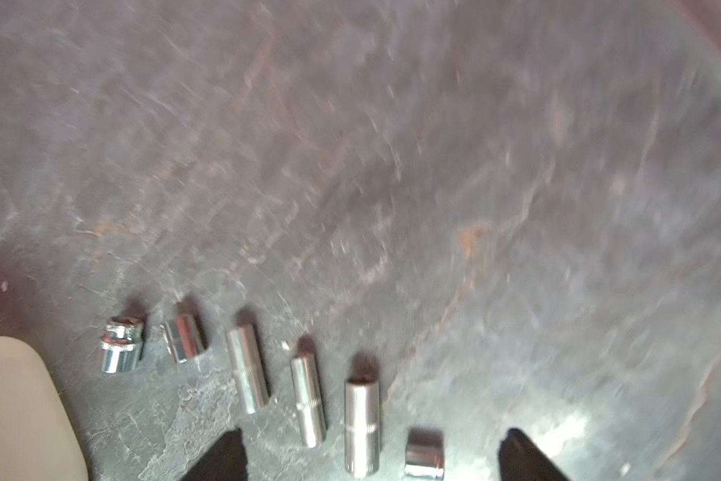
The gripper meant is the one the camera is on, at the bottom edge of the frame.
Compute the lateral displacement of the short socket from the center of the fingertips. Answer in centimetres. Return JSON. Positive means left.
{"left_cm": -3.2}
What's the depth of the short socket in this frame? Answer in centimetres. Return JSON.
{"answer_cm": 20.4}
